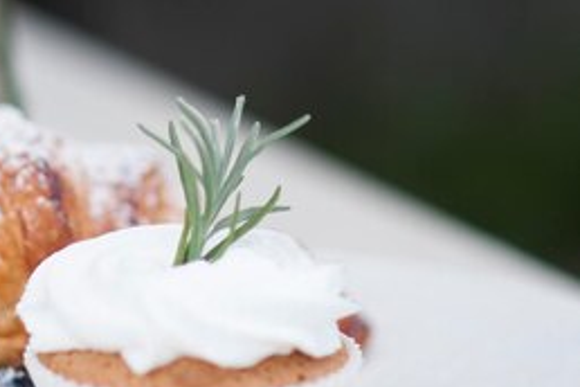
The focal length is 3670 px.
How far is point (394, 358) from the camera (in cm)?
84.3
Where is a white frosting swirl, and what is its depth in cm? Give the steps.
Pixel: (185, 302)
Endpoints: (23, 298), (356, 307)
Apparent span = sqrt((356 - 23)^2 + (307 - 298)^2) = 333 px
Actual span ≈ 6.7 cm
Depth = focal length * actual span / apparent span = 3670 * 6.7 / 333 = 73.8 cm
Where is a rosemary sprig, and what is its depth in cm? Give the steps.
Pixel: (216, 178)
Endpoints: (210, 259), (239, 95)
Apparent span = sqrt((239 - 210)^2 + (259 - 95)^2) = 167 px
Actual span ≈ 3.4 cm
Depth = focal length * actual span / apparent span = 3670 * 3.4 / 167 = 74.7 cm
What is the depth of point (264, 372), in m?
0.74
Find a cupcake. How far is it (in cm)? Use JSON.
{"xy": [194, 356], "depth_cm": 73.8}
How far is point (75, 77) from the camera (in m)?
1.32
